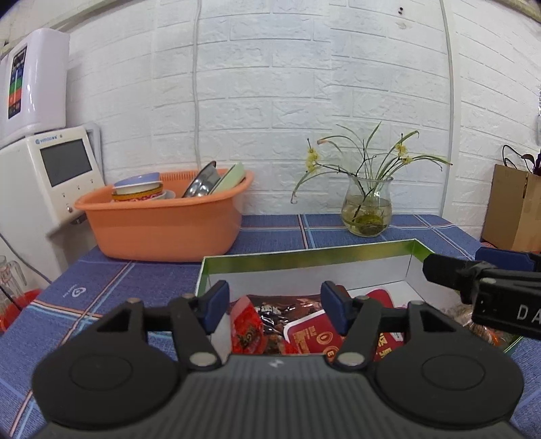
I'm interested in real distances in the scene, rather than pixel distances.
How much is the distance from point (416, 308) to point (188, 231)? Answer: Approx. 33.2 centimeters
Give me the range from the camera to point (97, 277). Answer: Approx. 33.9 centimeters
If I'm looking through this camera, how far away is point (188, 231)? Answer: Approx. 35.8 centimeters
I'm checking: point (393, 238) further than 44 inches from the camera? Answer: No
